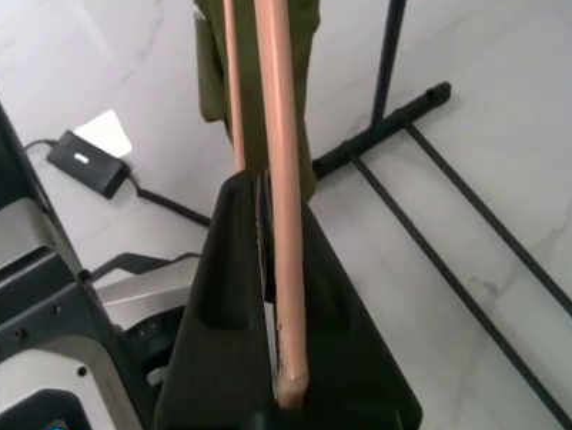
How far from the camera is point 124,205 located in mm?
1113

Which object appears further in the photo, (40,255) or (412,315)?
(412,315)

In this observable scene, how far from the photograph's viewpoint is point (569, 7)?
1188mm

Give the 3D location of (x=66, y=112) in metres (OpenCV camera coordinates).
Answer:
(-0.613, -0.288, 1.213)

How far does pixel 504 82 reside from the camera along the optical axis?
3.740 feet

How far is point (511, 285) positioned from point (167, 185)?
77.8 centimetres

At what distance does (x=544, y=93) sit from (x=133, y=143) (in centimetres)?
98.2

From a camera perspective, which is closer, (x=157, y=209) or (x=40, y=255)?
(x=40, y=255)

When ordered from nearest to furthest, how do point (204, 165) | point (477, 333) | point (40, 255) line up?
point (40, 255) < point (477, 333) < point (204, 165)

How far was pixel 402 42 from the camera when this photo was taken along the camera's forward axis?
1197mm

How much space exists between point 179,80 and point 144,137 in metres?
0.187

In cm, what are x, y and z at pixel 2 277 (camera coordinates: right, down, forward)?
(-23.1, 5.2, 34.8)

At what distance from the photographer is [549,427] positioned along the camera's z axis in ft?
2.997

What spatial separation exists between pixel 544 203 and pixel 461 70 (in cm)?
35.9

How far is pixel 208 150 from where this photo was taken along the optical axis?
1.144 metres

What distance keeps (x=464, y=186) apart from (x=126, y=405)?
89.8 centimetres

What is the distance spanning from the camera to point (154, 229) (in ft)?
3.571

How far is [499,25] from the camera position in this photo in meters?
1.188

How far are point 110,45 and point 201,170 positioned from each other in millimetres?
511

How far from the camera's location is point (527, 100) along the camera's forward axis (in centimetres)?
112.0

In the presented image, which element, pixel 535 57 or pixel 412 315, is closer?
pixel 412 315

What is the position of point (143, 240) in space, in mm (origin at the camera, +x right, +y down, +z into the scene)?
(-343, 62, 1081)

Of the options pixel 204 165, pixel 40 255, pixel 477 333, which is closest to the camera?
pixel 40 255
